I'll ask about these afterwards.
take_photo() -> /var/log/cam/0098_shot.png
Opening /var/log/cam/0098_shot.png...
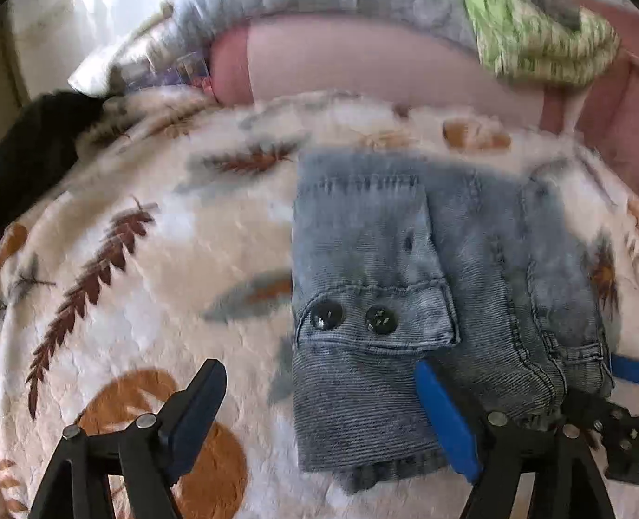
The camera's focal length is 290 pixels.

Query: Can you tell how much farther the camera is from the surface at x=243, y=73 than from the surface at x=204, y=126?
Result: Roughly 6.0 cm
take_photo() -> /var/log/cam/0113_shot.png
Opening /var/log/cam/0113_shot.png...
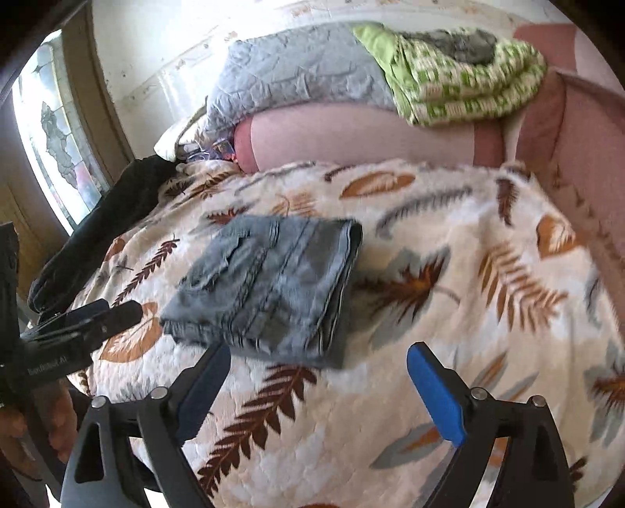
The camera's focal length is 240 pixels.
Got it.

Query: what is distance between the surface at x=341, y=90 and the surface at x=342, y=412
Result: Roughly 63.8 cm
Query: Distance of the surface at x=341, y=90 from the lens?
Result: Roughly 46.0 cm
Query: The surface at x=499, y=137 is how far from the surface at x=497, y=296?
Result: Roughly 50.3 cm
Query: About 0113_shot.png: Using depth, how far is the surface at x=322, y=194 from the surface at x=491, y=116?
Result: Roughly 50.7 cm
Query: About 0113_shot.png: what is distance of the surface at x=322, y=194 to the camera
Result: Roughly 44.8 cm
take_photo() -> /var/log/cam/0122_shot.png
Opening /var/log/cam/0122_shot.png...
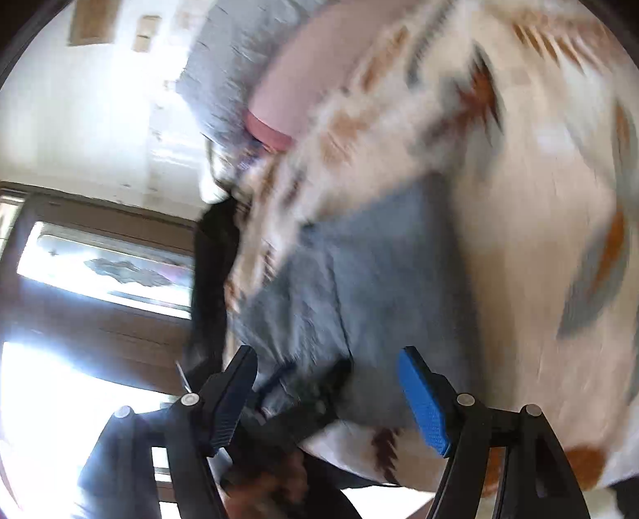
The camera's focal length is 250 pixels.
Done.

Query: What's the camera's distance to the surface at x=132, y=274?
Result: Roughly 105.3 cm
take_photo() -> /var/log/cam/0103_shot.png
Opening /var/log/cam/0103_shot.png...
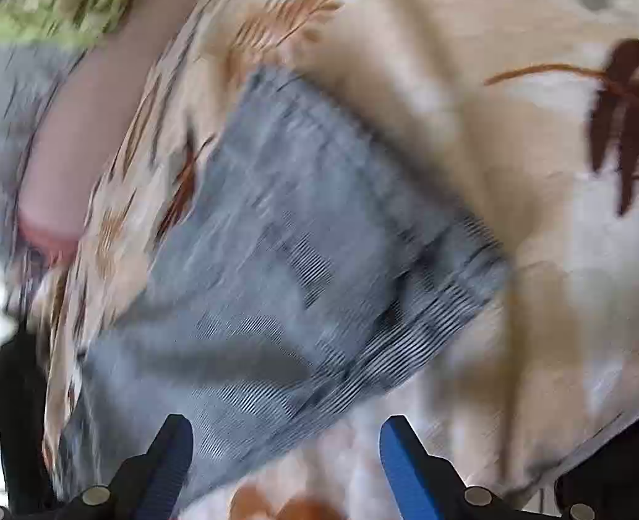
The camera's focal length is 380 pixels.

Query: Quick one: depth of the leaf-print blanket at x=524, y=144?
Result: Roughly 10.2 cm
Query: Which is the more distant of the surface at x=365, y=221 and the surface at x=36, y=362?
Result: The surface at x=36, y=362
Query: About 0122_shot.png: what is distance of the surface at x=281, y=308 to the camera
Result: Roughly 35.8 cm
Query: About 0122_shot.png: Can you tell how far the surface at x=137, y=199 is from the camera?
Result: Roughly 116.7 cm
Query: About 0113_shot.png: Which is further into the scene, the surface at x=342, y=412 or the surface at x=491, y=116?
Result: The surface at x=491, y=116
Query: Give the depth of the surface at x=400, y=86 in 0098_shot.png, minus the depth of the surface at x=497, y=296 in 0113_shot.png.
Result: 21.9 cm
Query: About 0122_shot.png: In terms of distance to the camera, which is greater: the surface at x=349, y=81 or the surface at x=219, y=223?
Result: The surface at x=219, y=223
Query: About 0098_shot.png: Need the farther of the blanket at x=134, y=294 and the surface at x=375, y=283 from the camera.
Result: The blanket at x=134, y=294
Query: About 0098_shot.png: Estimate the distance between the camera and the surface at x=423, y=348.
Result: Roughly 10.9 cm
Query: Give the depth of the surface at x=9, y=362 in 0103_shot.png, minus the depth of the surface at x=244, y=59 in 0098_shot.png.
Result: 29.5 cm
